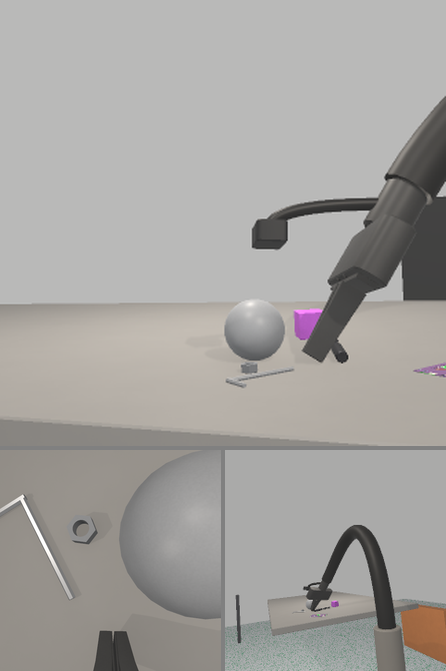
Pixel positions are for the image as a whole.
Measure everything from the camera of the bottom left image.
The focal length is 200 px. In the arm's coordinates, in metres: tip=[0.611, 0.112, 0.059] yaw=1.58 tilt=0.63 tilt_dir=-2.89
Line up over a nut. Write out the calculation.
Nut: pixel (75, 525)
Where the gripper would land if lowered vertically: (113, 640)
Offset right in the image ≈ -0.024 m
Offset up in the image ≈ 0.069 m
Image right, in the arm's axes = (cos(yaw), sin(yaw)) = (cos(1.58), sin(1.58)) = (-0.009, 1.000)
Image up, in the arm's axes = (-sin(yaw), cos(yaw)) = (-1.000, -0.009)
Move = offset right × image right + offset up × image up = -0.024 × (-0.009, 1.000) + 0.069 × (-1.000, -0.009) = (-0.069, -0.025) m
Target = tip + move = (0.611, 0.112) + (-0.069, -0.025) = (0.542, 0.087) m
Length of the move = √((-0.069)² + (-0.025)²) = 0.073 m
Lined up to begin with (within 0.02 m)? 0.073 ≥ 0.02, so no
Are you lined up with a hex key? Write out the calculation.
Hex key: pixel (41, 537)
Where the gripper would land if lowered vertically: (113, 640)
Offset right in the image ≈ -0.047 m
Offset up in the image ≈ 0.062 m
Image right, in the arm's axes = (cos(yaw), sin(yaw)) = (cos(1.58), sin(1.58)) = (-0.009, 1.000)
Image up, in the arm's axes = (-sin(yaw), cos(yaw)) = (-1.000, -0.009)
Move = offset right × image right + offset up × image up = -0.047 × (-0.009, 1.000) + 0.062 × (-1.000, -0.009) = (-0.062, -0.048) m
Target = tip + move = (0.611, 0.112) + (-0.062, -0.048) = (0.549, 0.064) m
Length of the move = √((-0.062)² + (-0.048)²) = 0.078 m
Lined up (within 0.02 m)? 0.078 ≥ 0.02, so no
